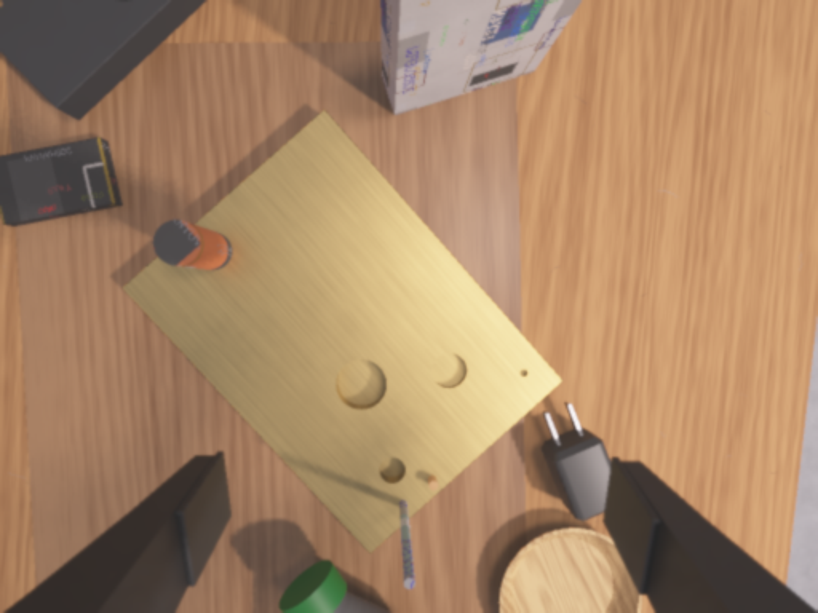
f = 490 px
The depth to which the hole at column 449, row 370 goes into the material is 0.5 centimeters.
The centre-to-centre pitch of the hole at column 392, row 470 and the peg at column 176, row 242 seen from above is 14.2 centimeters.
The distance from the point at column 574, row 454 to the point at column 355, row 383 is 11.6 centimeters.
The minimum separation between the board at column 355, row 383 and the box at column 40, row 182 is 3.5 centimeters.
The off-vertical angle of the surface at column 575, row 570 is 90°.
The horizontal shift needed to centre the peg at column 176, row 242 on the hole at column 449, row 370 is 13.2 centimeters.
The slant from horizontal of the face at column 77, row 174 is 0°.
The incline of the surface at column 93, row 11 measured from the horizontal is 0°.
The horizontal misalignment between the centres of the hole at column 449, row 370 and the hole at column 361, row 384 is 4.5 centimeters.
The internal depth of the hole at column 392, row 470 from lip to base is 0.9 centimeters.
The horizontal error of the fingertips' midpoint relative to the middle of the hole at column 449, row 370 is 2.6 centimeters.
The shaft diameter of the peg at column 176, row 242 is 1.9 centimeters.
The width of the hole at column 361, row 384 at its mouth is 2.6 centimeters.
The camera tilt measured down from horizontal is 87°.
